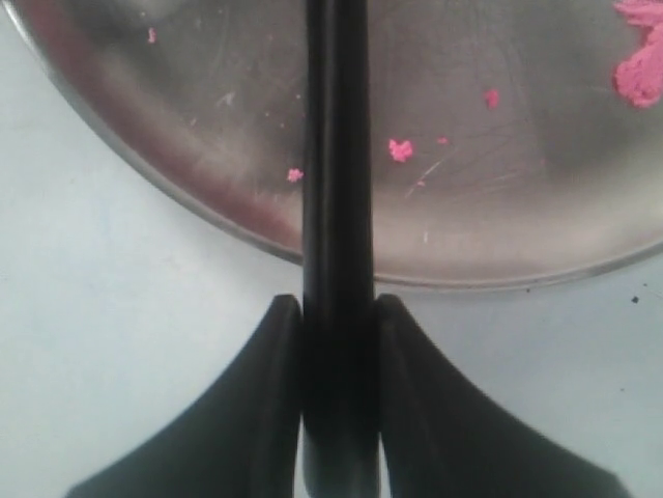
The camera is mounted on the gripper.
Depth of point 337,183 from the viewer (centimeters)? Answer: 12 cm
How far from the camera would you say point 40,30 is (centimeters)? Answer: 15 cm
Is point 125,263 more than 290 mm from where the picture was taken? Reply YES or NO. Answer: NO
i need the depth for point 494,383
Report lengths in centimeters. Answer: 17 cm
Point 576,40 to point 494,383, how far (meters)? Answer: 0.11 m
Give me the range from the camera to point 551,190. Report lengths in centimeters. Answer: 16 cm
